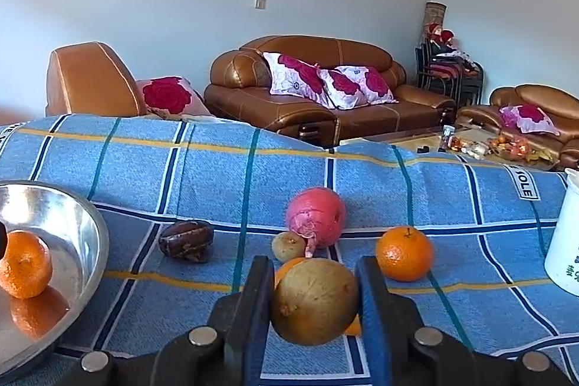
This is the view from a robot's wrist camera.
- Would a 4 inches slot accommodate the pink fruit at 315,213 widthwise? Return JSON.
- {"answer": true}
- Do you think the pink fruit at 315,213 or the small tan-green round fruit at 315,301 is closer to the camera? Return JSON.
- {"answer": "small tan-green round fruit"}
